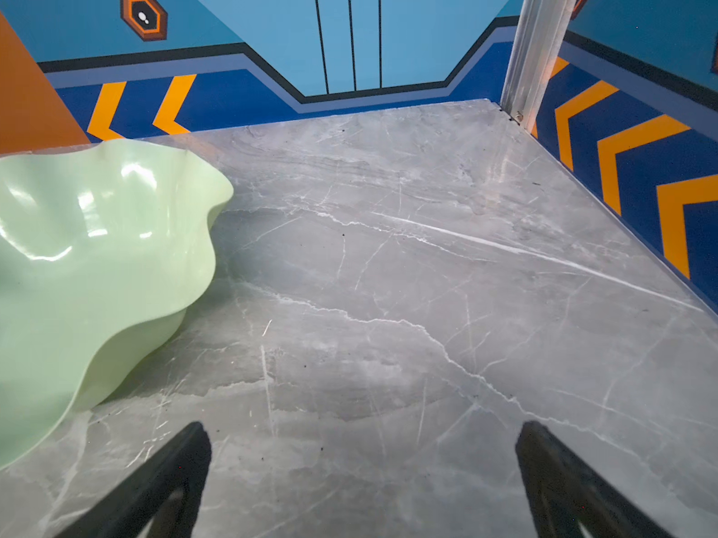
Distance from the claw tips to the pale green wavy-rimmed dish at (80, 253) is estimated at 27 cm.
